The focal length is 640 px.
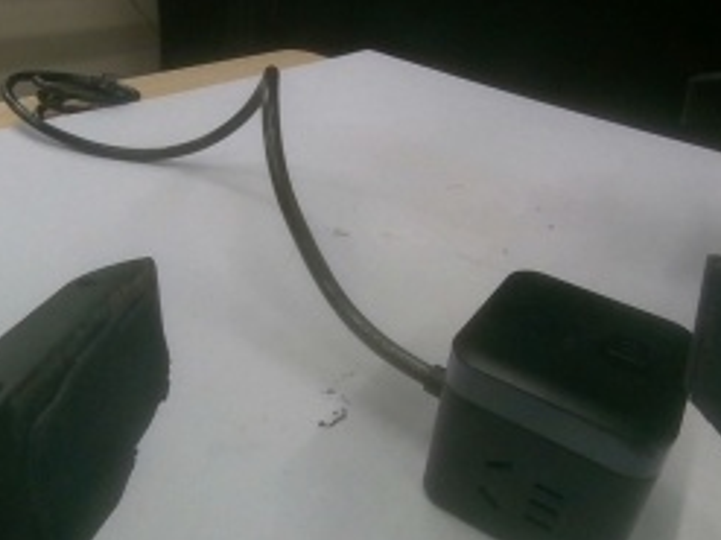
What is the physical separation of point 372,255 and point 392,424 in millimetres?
112

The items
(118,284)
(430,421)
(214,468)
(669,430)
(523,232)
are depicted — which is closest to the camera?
(118,284)

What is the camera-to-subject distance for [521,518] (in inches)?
6.99

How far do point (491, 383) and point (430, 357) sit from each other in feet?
0.30

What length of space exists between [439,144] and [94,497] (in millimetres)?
408

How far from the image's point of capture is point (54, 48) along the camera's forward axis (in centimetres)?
145.2

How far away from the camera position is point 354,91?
1.751 ft

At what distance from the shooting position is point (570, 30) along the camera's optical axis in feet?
3.00

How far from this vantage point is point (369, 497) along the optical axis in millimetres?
197

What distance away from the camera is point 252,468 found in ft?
0.66

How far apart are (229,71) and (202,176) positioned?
0.26 m

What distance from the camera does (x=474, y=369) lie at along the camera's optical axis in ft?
0.55

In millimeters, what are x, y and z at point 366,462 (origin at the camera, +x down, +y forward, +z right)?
(63, 208, 2)

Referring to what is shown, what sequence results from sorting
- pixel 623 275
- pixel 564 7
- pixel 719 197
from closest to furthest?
pixel 623 275, pixel 719 197, pixel 564 7

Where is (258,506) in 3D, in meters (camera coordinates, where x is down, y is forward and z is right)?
(0.070, 0.191, -0.030)

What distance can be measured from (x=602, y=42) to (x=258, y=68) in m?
0.53

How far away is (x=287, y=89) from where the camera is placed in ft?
1.70

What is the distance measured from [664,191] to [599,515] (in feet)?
1.06

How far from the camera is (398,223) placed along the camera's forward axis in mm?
347

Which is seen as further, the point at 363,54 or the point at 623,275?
the point at 363,54

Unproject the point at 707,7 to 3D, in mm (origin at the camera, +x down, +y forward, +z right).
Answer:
(-331, 778, 438)

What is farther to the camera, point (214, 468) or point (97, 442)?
point (214, 468)

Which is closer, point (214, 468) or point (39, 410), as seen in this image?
point (39, 410)
